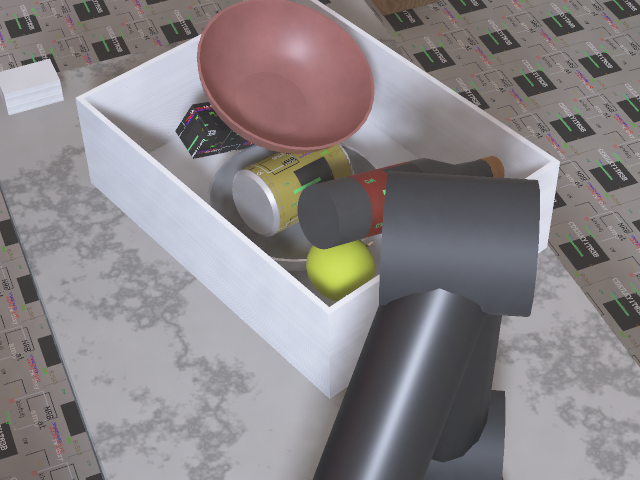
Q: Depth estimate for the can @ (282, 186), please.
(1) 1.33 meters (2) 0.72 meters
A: (1) 1.33 meters
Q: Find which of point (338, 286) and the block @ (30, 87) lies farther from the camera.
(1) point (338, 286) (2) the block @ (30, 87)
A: (2) the block @ (30, 87)
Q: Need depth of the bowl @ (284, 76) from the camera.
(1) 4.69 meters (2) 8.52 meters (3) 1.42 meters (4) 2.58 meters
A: (3) 1.42 meters
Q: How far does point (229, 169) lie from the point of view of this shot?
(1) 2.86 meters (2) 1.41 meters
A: (2) 1.41 meters
